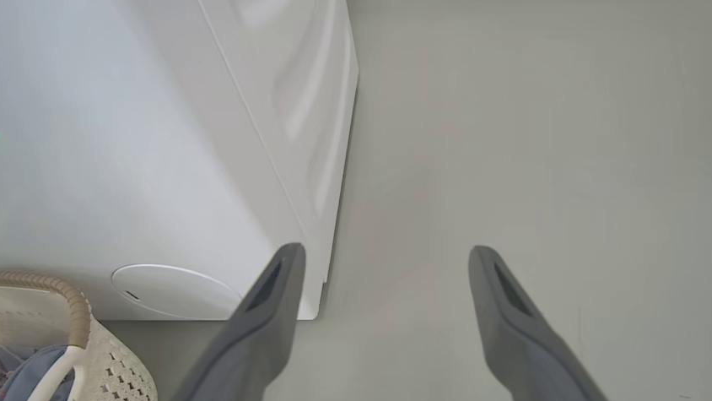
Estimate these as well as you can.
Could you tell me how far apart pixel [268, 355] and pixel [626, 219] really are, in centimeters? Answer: approx. 42.8cm
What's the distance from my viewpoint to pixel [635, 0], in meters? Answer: approx. 0.648m
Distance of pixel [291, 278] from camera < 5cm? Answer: no
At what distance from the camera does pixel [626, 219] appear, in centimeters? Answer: approx. 40.1cm
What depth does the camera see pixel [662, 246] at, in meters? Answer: approx. 0.376m
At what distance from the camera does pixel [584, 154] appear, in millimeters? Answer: approx. 463mm
